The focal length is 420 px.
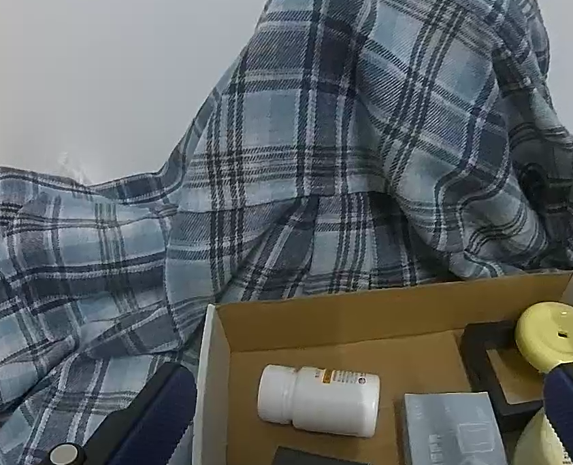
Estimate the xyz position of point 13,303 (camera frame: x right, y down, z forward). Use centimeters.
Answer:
(-18.0, 4.3, 22.8)

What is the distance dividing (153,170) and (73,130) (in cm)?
8.7

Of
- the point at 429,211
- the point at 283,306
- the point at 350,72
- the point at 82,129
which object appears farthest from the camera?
the point at 82,129

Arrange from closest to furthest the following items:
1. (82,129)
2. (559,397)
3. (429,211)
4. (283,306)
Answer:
(559,397)
(429,211)
(283,306)
(82,129)

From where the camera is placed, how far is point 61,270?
0.767 ft

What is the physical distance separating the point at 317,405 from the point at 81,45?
0.323m

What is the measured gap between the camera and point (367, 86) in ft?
0.596

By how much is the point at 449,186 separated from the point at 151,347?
0.184 metres

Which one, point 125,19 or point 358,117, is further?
point 125,19

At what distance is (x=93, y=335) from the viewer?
0.228 metres

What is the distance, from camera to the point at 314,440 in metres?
0.193

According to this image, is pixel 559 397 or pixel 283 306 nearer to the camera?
pixel 559 397

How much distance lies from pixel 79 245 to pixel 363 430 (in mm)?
192

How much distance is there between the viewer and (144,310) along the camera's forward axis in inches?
9.56

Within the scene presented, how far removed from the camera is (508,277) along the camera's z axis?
0.760 ft

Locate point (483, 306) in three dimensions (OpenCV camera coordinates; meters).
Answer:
(0.122, 0.047, 0.238)

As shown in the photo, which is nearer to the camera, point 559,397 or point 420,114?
point 559,397

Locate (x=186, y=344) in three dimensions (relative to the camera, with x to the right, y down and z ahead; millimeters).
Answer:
(-58, 62, 226)

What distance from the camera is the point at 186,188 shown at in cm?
20.3

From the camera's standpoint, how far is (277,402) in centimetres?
18.7

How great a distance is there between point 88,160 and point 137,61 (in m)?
0.099

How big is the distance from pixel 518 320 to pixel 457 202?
8.8cm

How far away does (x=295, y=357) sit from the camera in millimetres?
240
